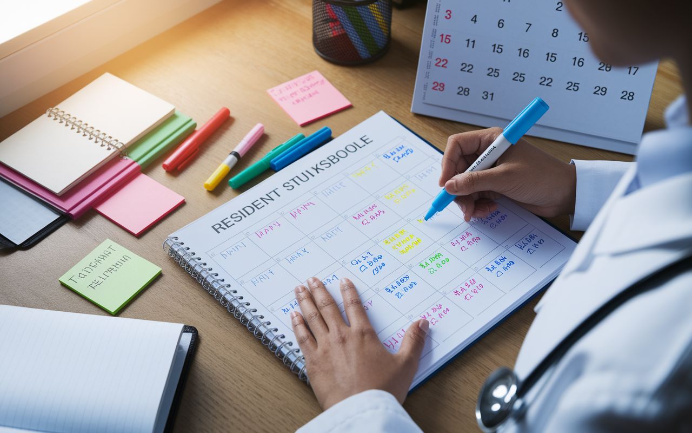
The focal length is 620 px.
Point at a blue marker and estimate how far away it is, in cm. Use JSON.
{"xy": [496, 148], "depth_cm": 61.3}
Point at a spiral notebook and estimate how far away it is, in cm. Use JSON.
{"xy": [371, 247], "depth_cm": 60.2}
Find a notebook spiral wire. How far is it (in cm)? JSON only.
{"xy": [237, 306], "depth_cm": 55.8}
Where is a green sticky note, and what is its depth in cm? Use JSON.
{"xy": [110, 276], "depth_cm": 59.3}
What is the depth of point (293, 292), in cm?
56.7
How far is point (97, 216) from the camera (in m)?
0.65
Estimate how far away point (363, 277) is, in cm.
57.8
